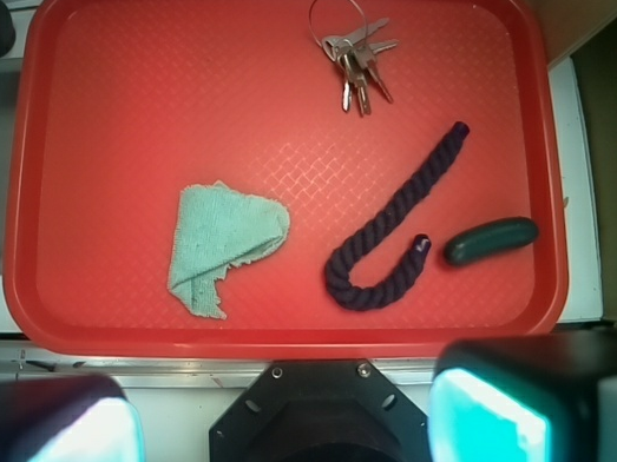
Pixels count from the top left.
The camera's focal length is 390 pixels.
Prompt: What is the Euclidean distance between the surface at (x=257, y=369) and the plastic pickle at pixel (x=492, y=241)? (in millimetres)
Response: 198

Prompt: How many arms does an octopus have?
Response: Eight arms

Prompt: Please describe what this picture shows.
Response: The picture shows a red tray, viewed from above, holding a bunch of keys, a folded light green cloth, a curved piece of dark rope and a dark green, pickle-shaped object, with parts of a gripper visible at the bottom edge.

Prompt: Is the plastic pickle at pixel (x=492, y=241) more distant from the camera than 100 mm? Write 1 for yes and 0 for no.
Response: 1

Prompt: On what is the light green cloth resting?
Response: The cloth is resting on a red tray.

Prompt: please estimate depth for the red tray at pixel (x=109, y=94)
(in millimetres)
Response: 303

